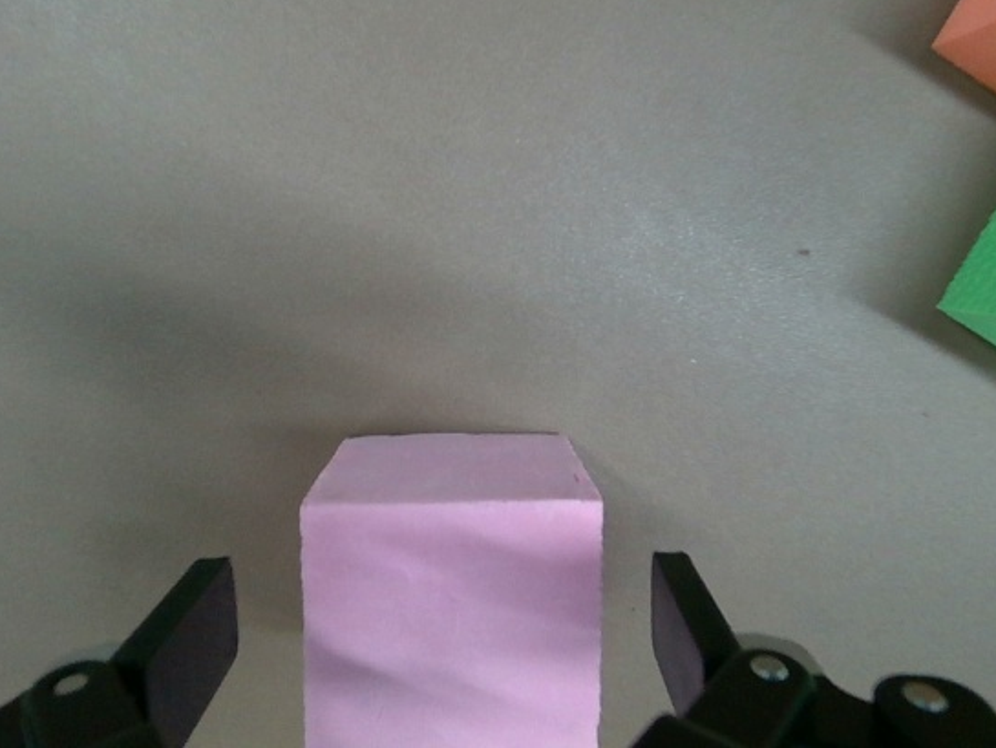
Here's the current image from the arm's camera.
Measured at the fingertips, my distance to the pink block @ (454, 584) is 2.3 centimeters.
